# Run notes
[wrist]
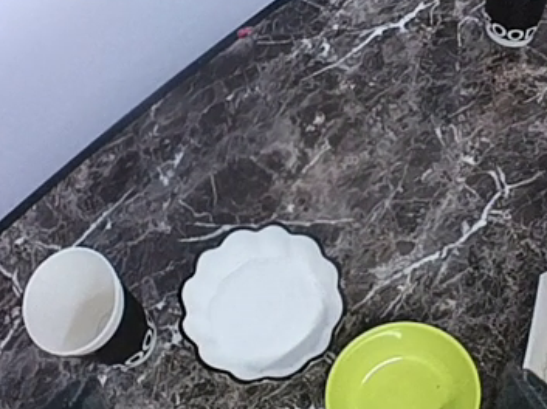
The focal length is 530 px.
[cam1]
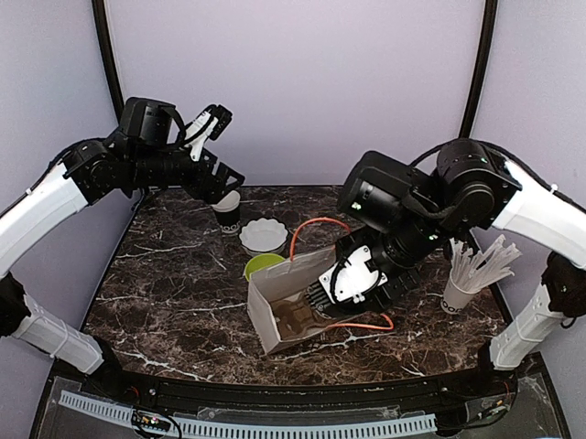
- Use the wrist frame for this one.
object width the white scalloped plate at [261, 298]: 134 millimetres
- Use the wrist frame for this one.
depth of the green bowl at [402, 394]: 379 millimetres
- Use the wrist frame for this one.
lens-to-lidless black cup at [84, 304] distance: 397 millimetres
